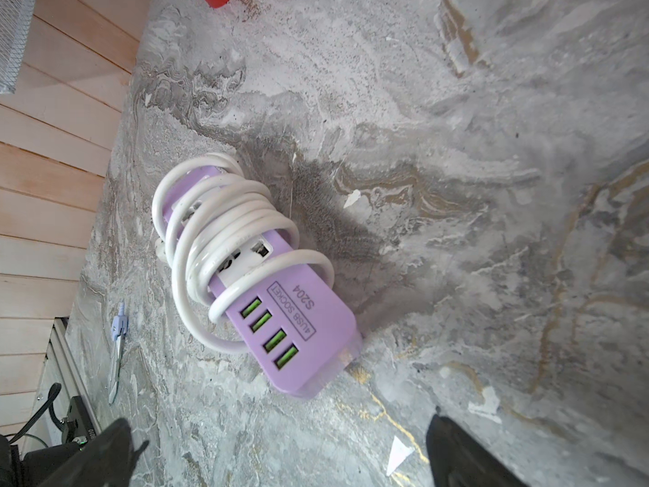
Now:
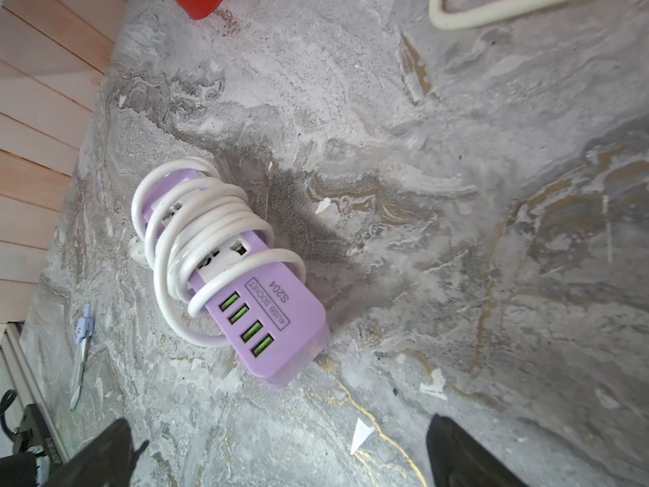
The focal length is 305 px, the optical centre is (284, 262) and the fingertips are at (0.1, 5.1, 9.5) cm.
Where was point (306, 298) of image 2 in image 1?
[334, 305]
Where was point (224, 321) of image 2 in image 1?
[245, 329]
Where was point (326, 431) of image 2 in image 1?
[358, 447]
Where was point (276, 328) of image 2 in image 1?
[301, 338]
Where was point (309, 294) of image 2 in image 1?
[336, 299]
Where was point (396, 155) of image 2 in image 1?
[436, 138]
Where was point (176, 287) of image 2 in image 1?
[195, 291]
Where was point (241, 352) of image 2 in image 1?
[263, 363]
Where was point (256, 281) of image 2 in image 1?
[279, 286]
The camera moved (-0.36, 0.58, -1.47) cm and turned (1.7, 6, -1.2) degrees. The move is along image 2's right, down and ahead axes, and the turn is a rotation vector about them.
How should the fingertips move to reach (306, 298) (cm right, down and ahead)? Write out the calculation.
In image 1: (334, 305)
Lens distortion: small
With the camera's turn undone = (334, 305) rotated by (-1.7, -6, 1.2) degrees = (301, 314)
Disparity in y = 314 - 298 = 16 px
Pixels from centre = 314 - 262 = 52 px
Depth = (focal length * move down - pixels from centre * move ahead) / disparity = (305 * 0.58 - 52 * (-1.47)) / 16 = (176.9 - (-76.44)) / 16 = 253.34 / 16 = 15.8 cm
Right of the camera = (x - centre x) * depth / focal length = (306 - 284) * 15.8 / 305 = 1.1 cm
Down from the camera = (y - centre y) * depth / focal length = (298 - 262) * 15.8 / 305 = 1.9 cm
Offset = (right, down, depth) - fingertips = (1.1, 1.9, 15.8) - (0.1, 5.1, 9.5) = (1.0, -3.2, 6.3) cm
Would closing now pinch that exact spot? no
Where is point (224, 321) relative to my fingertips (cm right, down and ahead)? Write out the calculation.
In image 1: (245, 329)
Lens distortion: small
With the camera's turn undone = (245, 329) rotated by (-1.7, -6, 1.2) degrees = (210, 339)
Disparity in y = 339 - 321 = 18 px
Pixels from centre = 339 - 262 = 77 px
Depth = (focal length * move down - pixels from centre * move ahead) / disparity = (305 * 0.58 - 77 * (-1.47)) / 18 = (176.9 - (-113.19)) / 18 = 290.09 / 18 = 16.1 cm
Right of the camera: about -3.2 cm
Down from the camera: about 2.9 cm
Offset = (right, down, depth) - fingertips = (-3.2, 2.9, 16.1) - (0.1, 5.1, 9.5) = (-3.3, -2.2, 6.6) cm
Would closing now pinch that exact spot? no
